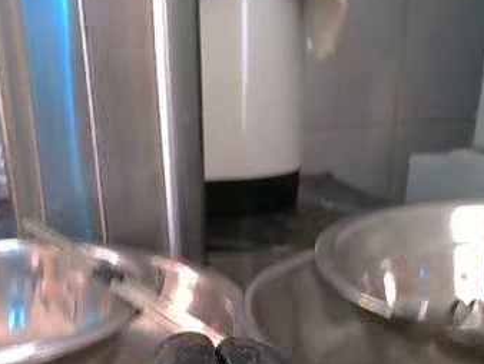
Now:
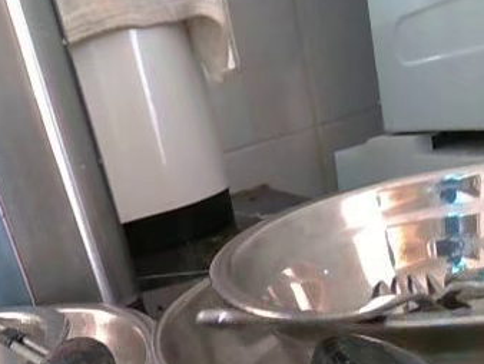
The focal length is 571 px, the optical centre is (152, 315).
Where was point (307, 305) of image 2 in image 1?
[395, 307]
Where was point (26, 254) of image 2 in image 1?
[108, 191]
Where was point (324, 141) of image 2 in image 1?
[399, 142]
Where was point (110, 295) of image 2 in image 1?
[179, 250]
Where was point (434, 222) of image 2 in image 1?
out of view
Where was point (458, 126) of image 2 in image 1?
out of view
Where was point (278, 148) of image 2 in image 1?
[352, 139]
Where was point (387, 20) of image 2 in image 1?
out of view
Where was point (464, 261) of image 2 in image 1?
out of view
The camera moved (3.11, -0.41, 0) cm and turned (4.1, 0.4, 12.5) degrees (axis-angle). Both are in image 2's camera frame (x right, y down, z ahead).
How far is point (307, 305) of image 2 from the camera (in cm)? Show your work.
Same point in image 1: (395, 307)
Lens distortion: small
Corrected for the turn = (395, 307) rotated by (-4.1, -0.4, -12.5) degrees = (387, 296)
Shift in x = 387 - 307 = 80 px
Pixels from centre = 387 - 152 = 235 px
Depth = (focal length * move right - pixels from centre * move ahead) / shift = (571 * 3.11 - 235 * 0) / 80 = (1775.81 - 0) / 80 = 1775.81 / 80 = 22.2 cm
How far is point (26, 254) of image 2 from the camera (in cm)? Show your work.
Same point in image 1: (108, 191)
Lens distortion: small
Corrected for the turn = (108, 191) rotated by (-4.1, -0.4, -12.5) degrees = (83, 245)
Shift in x = 83 - 26 = 57 px
Pixels from centre = 83 - 152 = -69 px
Depth = (focal length * move right - pixels from centre * move ahead) / shift = (571 * 3.11 - (-69) * 0) / 57 = (1775.81 - 0) / 57 = 1775.81 / 57 = 31.2 cm
